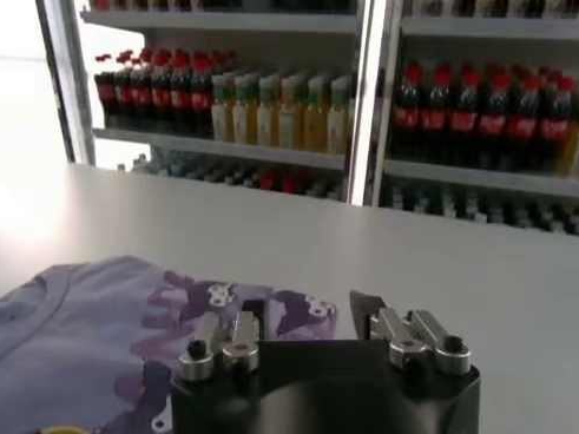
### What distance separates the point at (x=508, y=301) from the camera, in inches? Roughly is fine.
Depth: 15 inches.

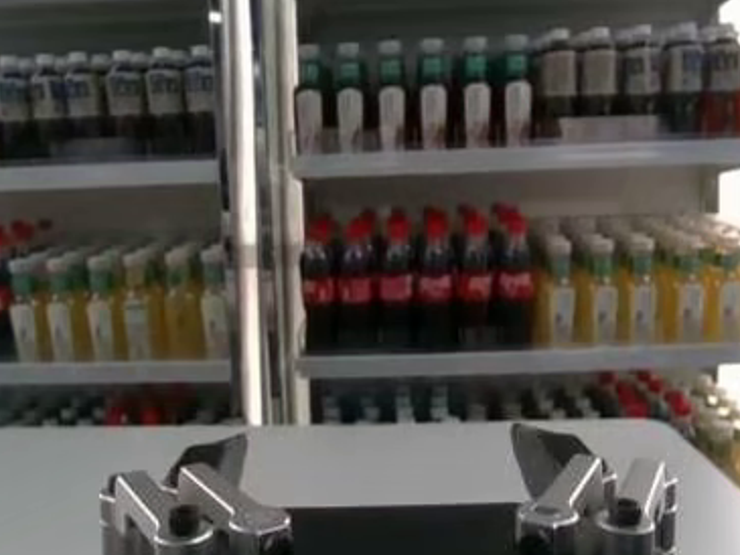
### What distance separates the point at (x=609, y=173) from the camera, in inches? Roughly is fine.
Depth: 59 inches.

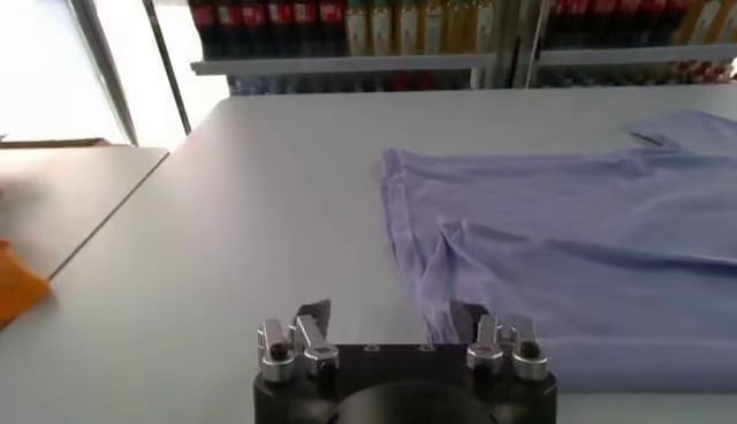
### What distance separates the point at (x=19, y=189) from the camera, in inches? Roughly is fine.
Depth: 16 inches.

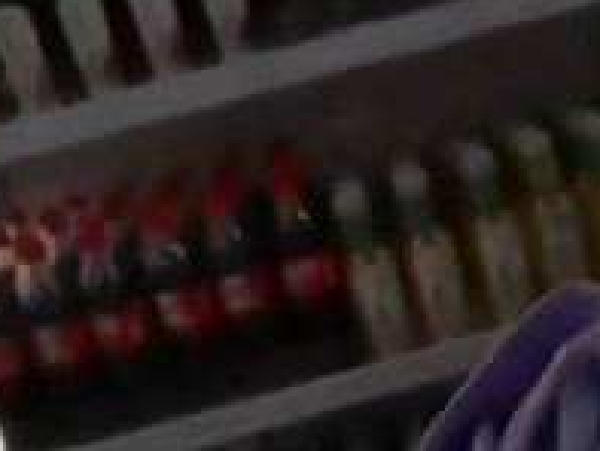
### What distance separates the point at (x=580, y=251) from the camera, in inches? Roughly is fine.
Depth: 44 inches.

